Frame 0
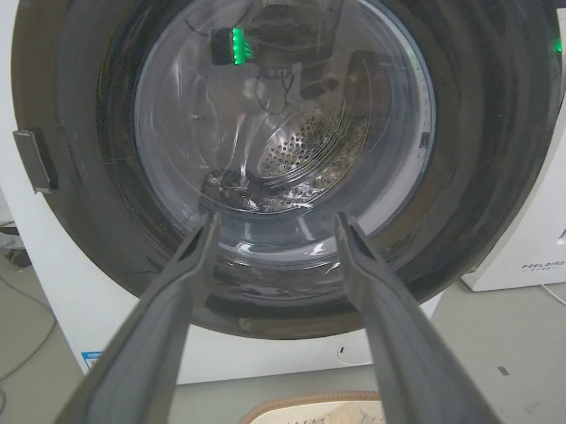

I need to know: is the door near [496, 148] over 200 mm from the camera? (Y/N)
Y.

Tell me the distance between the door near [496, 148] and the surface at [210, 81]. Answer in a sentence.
The direct distance between the door near [496, 148] and the surface at [210, 81] works out to 326 mm.

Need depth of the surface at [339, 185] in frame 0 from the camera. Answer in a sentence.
The camera depth at the surface at [339, 185] in frame 0 is 409 mm.

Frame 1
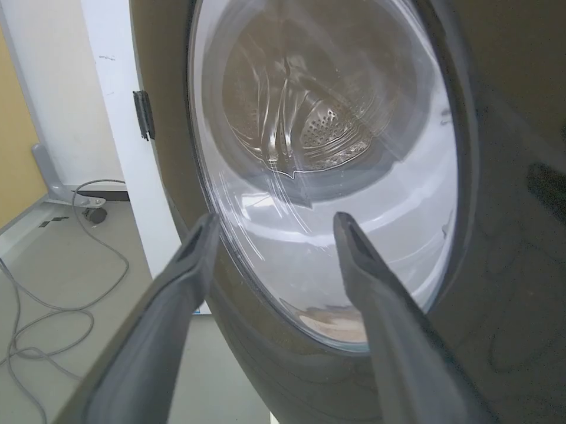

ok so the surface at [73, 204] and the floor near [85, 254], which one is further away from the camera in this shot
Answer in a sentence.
Depth comparison of the surface at [73, 204] and the floor near [85, 254]: the farther is the surface at [73, 204].

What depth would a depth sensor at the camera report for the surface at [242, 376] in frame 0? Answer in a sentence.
In camera coordinates, the surface at [242, 376] in frame 0 has a depth of 539 mm.

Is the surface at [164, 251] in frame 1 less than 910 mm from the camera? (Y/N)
Y.

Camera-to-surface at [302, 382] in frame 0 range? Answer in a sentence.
The estimated depth of the surface at [302, 382] in frame 0 from the camera is 561 mm.

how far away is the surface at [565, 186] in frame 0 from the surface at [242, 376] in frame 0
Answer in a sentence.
The distance separating the surface at [242, 376] in frame 0 and the surface at [565, 186] in frame 0 is roughly 805 mm.

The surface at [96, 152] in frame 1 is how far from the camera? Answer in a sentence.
The surface at [96, 152] in frame 1 is at a depth of 968 mm.

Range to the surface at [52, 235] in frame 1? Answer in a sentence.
From the lens, the surface at [52, 235] in frame 1 is about 927 mm away.

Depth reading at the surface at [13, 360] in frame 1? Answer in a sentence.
The z-distance from the camera to the surface at [13, 360] in frame 1 is 575 mm.

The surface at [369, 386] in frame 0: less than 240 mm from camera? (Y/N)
N.

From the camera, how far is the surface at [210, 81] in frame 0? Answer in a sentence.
Measured from the camera, the surface at [210, 81] in frame 0 is 319 mm away.

